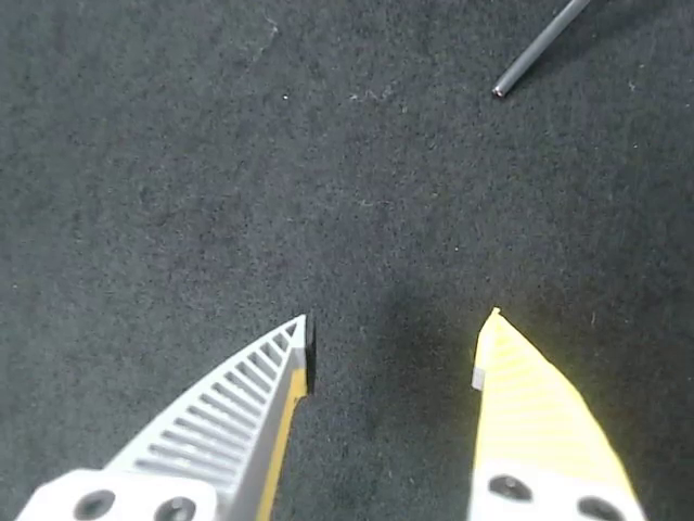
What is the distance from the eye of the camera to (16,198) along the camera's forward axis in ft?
0.556

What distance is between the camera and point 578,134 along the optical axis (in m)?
0.157

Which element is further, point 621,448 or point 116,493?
point 621,448

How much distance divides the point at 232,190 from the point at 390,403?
86 millimetres

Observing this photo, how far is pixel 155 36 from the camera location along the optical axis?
6.67 inches

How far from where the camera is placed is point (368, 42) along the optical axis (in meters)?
0.164

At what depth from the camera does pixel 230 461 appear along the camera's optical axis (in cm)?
8.2

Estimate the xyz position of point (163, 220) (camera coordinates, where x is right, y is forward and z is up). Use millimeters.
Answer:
(-57, 165, 11)

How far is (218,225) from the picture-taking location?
0.537 ft

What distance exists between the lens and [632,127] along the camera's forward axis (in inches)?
6.14

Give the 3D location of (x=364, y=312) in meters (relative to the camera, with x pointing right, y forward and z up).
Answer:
(0.009, 0.158, -0.018)

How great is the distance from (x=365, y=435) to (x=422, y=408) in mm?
20

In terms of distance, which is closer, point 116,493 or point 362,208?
point 116,493

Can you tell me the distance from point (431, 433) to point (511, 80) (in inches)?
4.47

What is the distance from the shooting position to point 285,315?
0.160m

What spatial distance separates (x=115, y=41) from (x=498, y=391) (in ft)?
0.538

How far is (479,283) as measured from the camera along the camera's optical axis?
0.156 meters

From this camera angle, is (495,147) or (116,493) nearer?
(116,493)

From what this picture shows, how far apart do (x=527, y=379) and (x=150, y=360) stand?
4.62 inches

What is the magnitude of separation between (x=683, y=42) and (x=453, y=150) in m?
0.081

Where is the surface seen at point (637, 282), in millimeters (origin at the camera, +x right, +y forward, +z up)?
(93, 153, -9)
